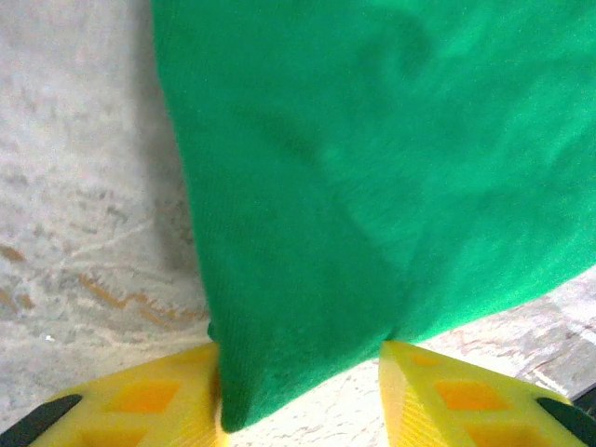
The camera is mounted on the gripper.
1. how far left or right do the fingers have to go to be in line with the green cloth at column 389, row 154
0.021 meters to the right
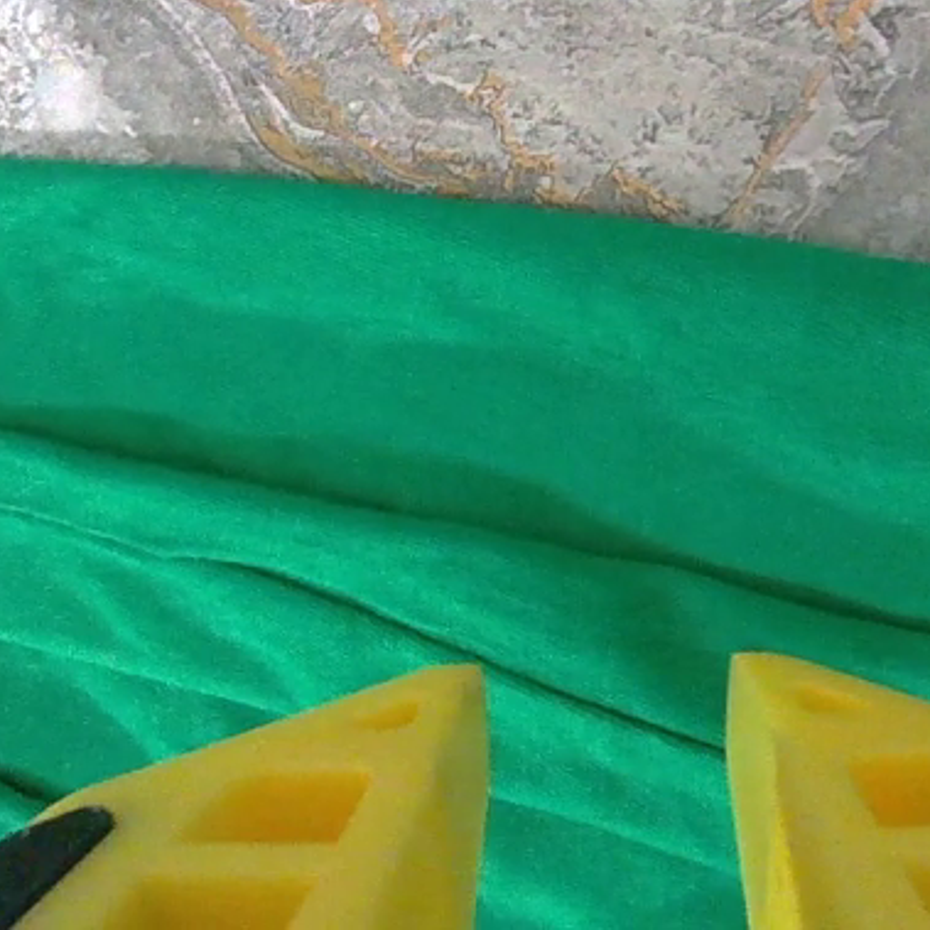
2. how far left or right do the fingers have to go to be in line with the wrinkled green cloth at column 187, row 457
0.064 meters to the left
